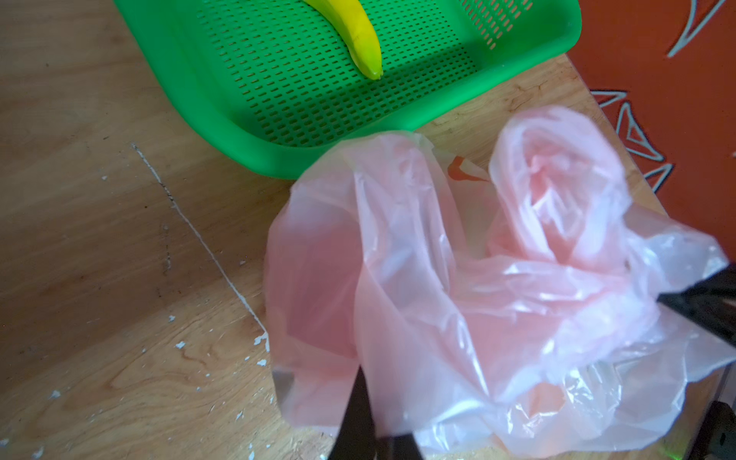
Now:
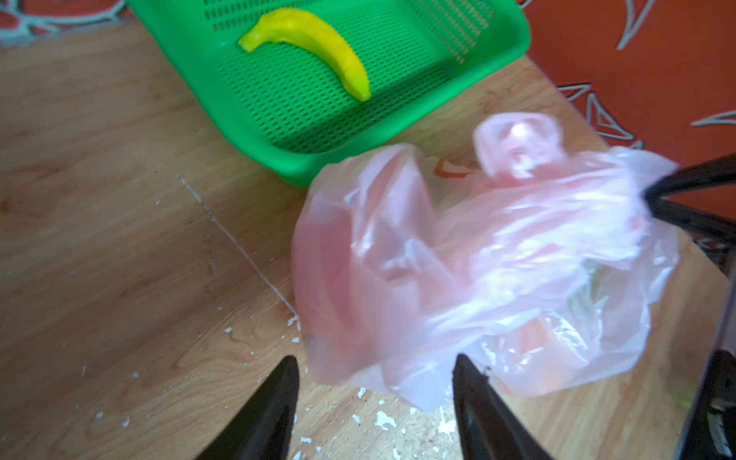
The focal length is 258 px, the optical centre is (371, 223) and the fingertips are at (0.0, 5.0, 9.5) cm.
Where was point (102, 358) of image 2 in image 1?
[14, 371]
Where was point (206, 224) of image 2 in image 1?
[165, 210]
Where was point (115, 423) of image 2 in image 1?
[25, 452]
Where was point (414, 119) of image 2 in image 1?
[434, 115]
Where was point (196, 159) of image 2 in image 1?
[159, 127]
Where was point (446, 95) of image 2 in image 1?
[473, 91]
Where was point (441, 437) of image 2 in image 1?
out of view
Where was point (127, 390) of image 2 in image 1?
[43, 412]
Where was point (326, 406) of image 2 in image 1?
[290, 443]
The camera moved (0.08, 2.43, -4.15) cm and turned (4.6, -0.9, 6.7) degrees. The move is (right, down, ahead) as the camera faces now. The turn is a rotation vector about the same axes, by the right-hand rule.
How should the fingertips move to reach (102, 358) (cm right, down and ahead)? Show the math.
Same point in image 1: (14, 371)
Lens distortion: small
Corrected for the turn = (14, 371) rotated by (-4.6, 0.9, -6.7) degrees = (27, 439)
Disparity in y = 439 - 358 = 81 px
Pixels from centre = 439 - 223 = 216 px
Depth = (focal length · move down - pixels from centre · move ahead) / disparity = (258 · 2.43 - 216 · (-4.15)) / 81 = (626.94 - (-896.4)) / 81 = 1523.34 / 81 = 18.8 cm
Right of the camera ≈ -19.7 cm
Down from the camera ≈ 9.3 cm
From the fingertips = (right, down, depth) - fingertips = (-19.7, 9.3, 18.8) - (0.0, 5.0, 9.5) = (-19.7, 4.3, 9.3) cm
Between the fingers? no
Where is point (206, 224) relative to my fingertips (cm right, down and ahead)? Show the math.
Same point in image 1: (165, 210)
Lens distortion: small
Corrected for the turn = (165, 210) rotated by (-4.6, 0.9, -6.7) degrees = (172, 254)
Disparity in x = 172 - 206 = -34 px
Pixels from centre = 172 - 371 = -199 px
Depth = (focal length · move right - pixels from centre · move ahead) / disparity = (258 · 0.08 - (-199) · (-4.15)) / (-34) = (20.64 - 825.85) / (-34) = -805.21 / (-34) = 23.7 cm
Right of the camera = (x - centre x) · depth / focal length = (206 - 371) · 23.7 / 258 = -15.2 cm
Down from the camera = (y - centre y) · depth / focal length = (224 - 223) · 23.7 / 258 = 0.1 cm
From the fingertips = (right, down, depth) - fingertips = (-15.2, 0.1, 23.7) - (0.0, 5.0, 9.5) = (-15.2, -4.9, 14.2) cm
Between the fingers? no
